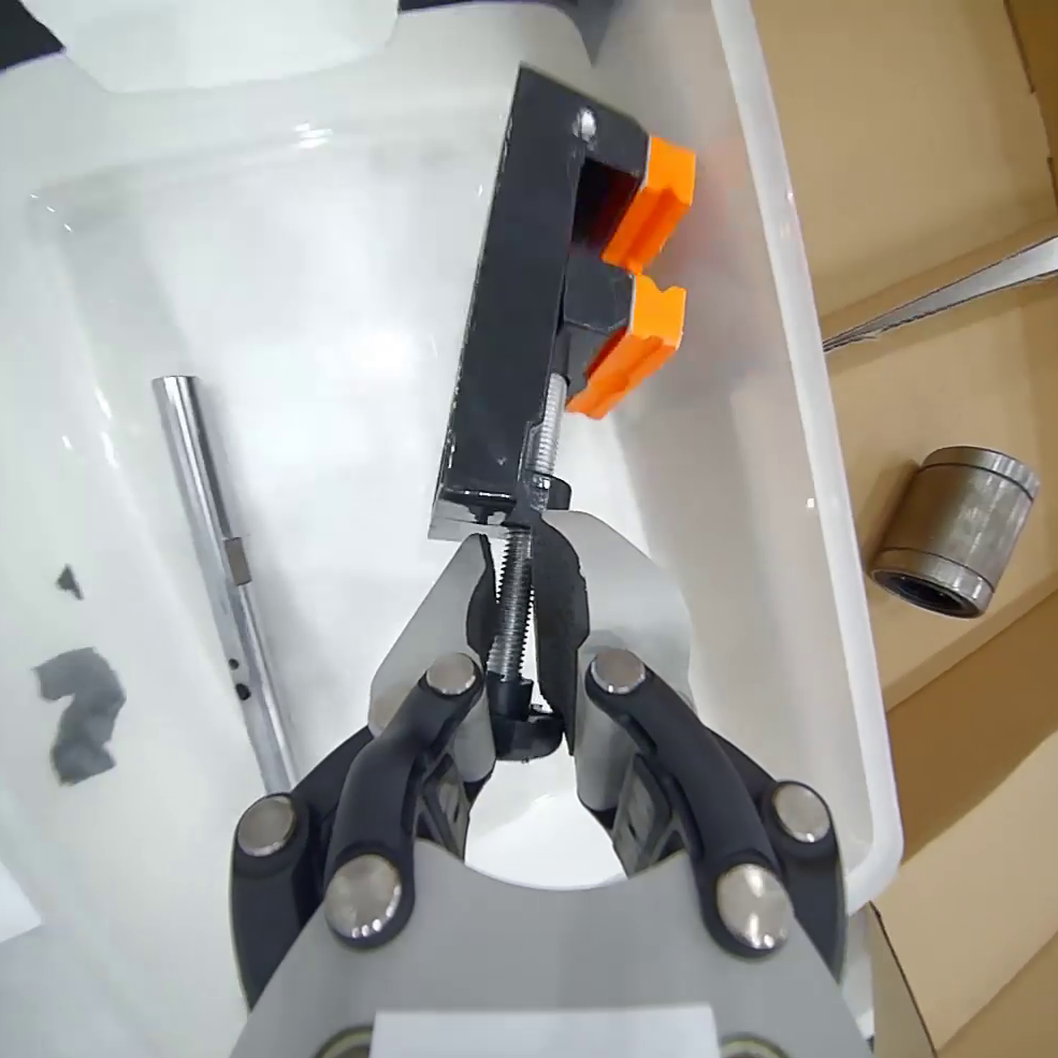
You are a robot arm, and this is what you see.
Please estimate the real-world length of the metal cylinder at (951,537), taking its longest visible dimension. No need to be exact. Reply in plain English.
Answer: Lengthwise, the metal cylinder at (951,537) comes in at around 3 inches.
